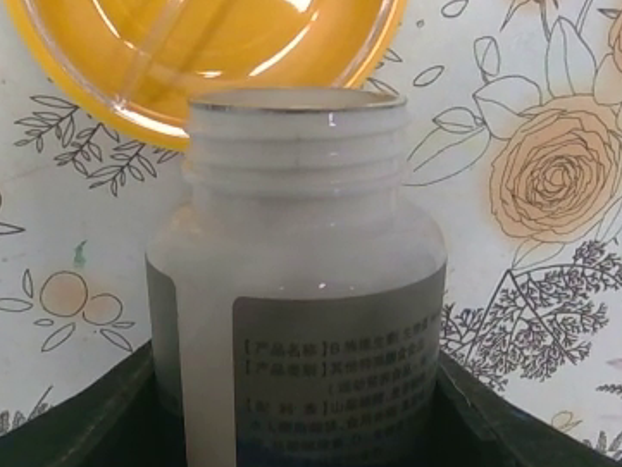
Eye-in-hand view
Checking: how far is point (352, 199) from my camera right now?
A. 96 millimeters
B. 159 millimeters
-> A.
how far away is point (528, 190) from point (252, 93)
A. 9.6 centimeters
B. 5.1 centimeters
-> A.
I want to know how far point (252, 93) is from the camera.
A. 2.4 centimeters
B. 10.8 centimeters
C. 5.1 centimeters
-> B.
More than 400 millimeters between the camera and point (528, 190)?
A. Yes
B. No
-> B.
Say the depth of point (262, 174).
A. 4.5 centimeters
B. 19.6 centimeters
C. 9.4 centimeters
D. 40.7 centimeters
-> C.
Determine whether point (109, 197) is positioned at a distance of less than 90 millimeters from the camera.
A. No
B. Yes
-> A.
